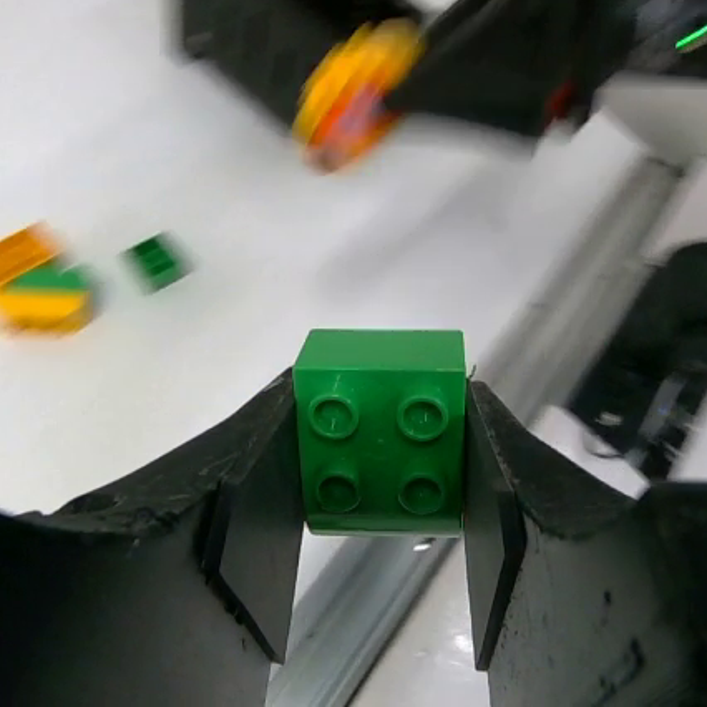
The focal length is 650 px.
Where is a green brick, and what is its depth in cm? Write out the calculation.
Pixel: (380, 395)
Endpoints: (380, 331), (380, 533)
Size in the image = 533 - 331 = 202 px
Actual size ~ 4.1 cm
Distance = focal length * actual size / size in the image = 650 * 4.1 / 202 = 13.2 cm
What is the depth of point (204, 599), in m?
0.074
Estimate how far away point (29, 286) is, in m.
0.443
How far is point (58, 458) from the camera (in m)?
0.431
